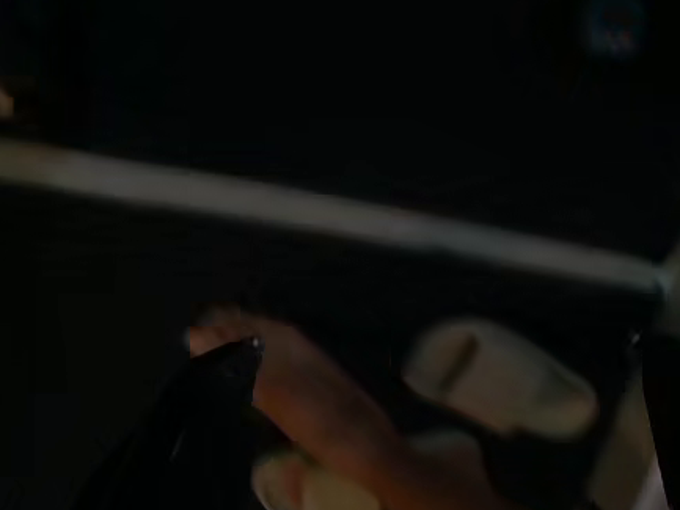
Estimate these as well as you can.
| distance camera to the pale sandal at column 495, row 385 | 60.8 cm |
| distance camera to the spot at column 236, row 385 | 9.7 cm |
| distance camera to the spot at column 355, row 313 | 60.2 cm |
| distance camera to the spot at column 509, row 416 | 61.4 cm |
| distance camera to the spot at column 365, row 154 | 56.3 cm |
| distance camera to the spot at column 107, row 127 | 52.4 cm |
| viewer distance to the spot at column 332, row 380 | 48.8 cm |
